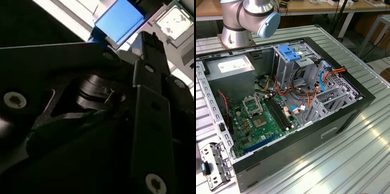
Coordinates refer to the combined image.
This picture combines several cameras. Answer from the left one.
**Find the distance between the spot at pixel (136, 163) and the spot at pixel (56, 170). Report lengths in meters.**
0.019

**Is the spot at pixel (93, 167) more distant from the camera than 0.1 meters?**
No

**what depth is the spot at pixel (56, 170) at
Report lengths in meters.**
0.069

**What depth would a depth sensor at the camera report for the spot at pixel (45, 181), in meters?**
0.065

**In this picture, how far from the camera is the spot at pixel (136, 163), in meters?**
0.070

